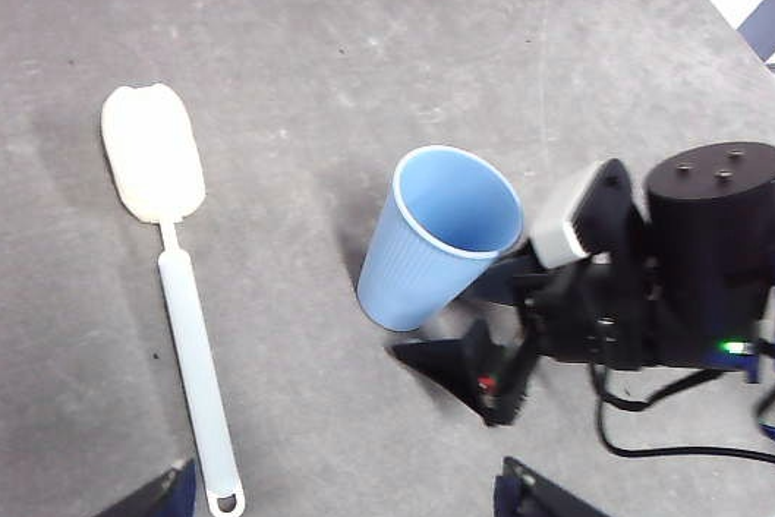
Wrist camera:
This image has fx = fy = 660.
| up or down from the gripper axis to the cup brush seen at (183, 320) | down |
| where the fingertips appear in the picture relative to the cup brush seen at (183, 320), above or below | below |
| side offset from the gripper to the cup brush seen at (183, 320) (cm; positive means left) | +9.7 |
